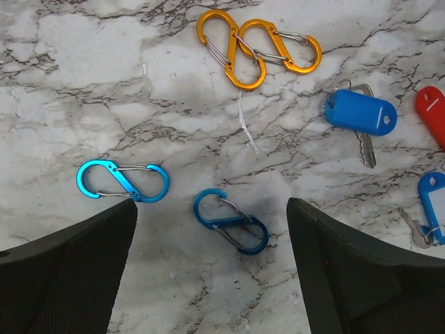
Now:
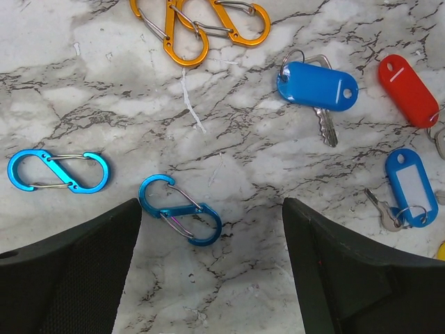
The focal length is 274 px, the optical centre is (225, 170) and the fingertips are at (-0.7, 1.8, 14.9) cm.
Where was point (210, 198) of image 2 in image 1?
[258, 211]
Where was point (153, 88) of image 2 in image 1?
[211, 107]
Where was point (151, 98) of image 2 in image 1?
[209, 116]
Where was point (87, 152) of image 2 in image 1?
[149, 164]
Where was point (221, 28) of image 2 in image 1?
[277, 56]
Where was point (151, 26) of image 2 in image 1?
[214, 51]
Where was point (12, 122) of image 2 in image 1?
[82, 133]
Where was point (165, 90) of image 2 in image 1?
[222, 109]
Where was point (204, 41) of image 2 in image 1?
[261, 67]
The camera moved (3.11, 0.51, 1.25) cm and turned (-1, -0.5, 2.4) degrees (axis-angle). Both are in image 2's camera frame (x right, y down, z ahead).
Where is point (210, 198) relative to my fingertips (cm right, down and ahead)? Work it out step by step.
Match in image 1: (258, 211)
Lens distortion: small
Corrected for the turn = (258, 211) rotated by (1, 0.5, -2.4) degrees = (262, 205)
Disparity in x = 262 − 210 = 52 px
Pixels from centre = 262 − 225 = 37 px
Depth = (focal length × move right − pixels from centre × move ahead) ÷ disparity = (274 × 3.11 − 37 × 1.25) ÷ 52 = (852.14 − 46.25) ÷ 52 = 805.89 ÷ 52 = 15.5 cm
Right of the camera = (x − centre x) × depth ÷ focal length = (210 − 225) × 15.5 ÷ 274 = -0.8 cm
Down from the camera = (y − centre y) × depth ÷ focal length = (198 − 170) × 15.5 ÷ 274 = 1.6 cm
Offset = (right, down, depth) − fingertips = (-0.8, 1.6, 15.5) − (-0.7, 1.8, 14.9) = (-0.1, -0.2, 0.6) cm
If I closed now, would that point be between the fingertips? maybe
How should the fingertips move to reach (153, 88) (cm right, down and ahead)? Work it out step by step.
Match in image 1: (211, 107)
Lens distortion: small
Corrected for the turn = (211, 107) rotated by (1, 0.5, -2.4) degrees = (211, 103)
Disparity in x = 211 − 153 = 58 px
Pixels from centre = 211 − 225 = -14 px
Depth = (focal length × move right − pixels from centre × move ahead) ÷ disparity = (274 × 3.11 − (-14) × 1.25) ÷ 58 = (852.14 − (-17.5)) ÷ 58 = 869.64 ÷ 58 = 15.0 cm
Right of the camera = (x − centre x) × depth ÷ focal length = (153 − 225) × 15.0 ÷ 274 = -3.9 cm
Down from the camera = (y − centre y) × depth ÷ focal length = (88 − 170) × 15.0 ÷ 274 = -4.5 cm
Offset = (right, down, depth) − fingertips = (-3.9, -4.5, 15.0) − (-0.7, 1.8, 14.9) = (-3.2, -6.3, 0.1) cm
If I closed now, would that point be between the fingertips? no
